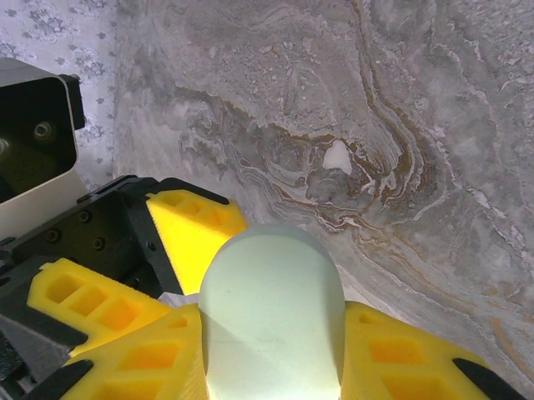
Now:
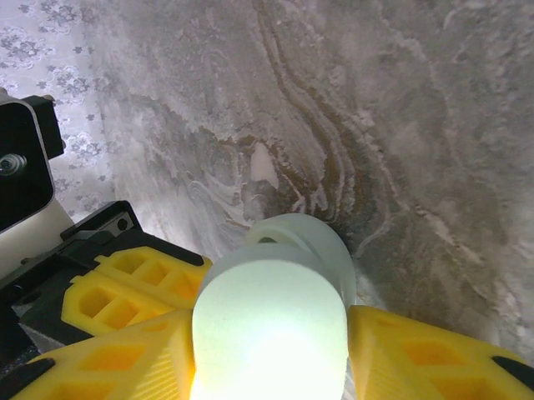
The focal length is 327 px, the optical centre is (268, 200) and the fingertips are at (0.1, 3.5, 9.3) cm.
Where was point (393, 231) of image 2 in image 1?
[447, 201]
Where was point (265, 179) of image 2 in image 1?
[338, 167]
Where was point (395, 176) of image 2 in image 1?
[454, 167]
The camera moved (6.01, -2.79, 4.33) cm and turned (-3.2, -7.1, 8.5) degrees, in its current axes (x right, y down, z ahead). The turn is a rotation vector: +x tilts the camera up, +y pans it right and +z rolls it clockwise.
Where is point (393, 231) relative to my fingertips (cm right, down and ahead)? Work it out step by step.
Same point in image 1: (447, 201)
Lens distortion: small
With the camera's turn undone = (447, 201) rotated by (3.2, 7.1, -8.5) degrees = (501, 150)
Shift in x = 501 − 393 = 108 px
Pixels from centre = 501 − 268 = 233 px
Depth = (focal length × move right − pixels from centre × move ahead) / shift = (327 × 6.01 − 233 × 4.33) / 108 = (1965.27 − 1008.89) / 108 = 956.38 / 108 = 8.9 cm
Right of the camera = (x − centre x) × depth / focal length = (393 − 268) × 8.9 / 327 = 3.4 cm
Down from the camera = (y − centre y) × depth / focal length = (231 − 200) × 8.9 / 327 = 0.8 cm
From the fingertips = (right, down, depth) − fingertips = (3.4, 0.8, 8.9) − (0.1, 3.5, 9.3) = (3.3, -2.7, -0.4) cm
Between the fingers? no
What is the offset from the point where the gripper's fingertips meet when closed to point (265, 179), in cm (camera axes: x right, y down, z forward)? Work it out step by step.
Same point in image 1: (338, 167)
Lens distortion: small
With the camera's turn undone = (338, 167) rotated by (3.2, 7.1, -8.5) degrees = (375, 133)
Shift in x = 375 − 265 = 110 px
Pixels from centre = 375 − 268 = 107 px
Depth = (focal length × move right − pixels from centre × move ahead) / shift = (327 × 6.01 − 107 × 4.33) / 110 = (1965.27 − 463.31) / 110 = 1501.96 / 110 = 13.7 cm
Right of the camera = (x − centre x) × depth / focal length = (265 − 268) × 13.7 / 327 = -0.1 cm
Down from the camera = (y − centre y) × depth / focal length = (179 − 200) × 13.7 / 327 = -0.9 cm
From the fingertips = (right, down, depth) − fingertips = (-0.1, -0.9, 13.7) − (0.1, 3.5, 9.3) = (-0.2, -4.4, 4.4) cm
Between the fingers? no
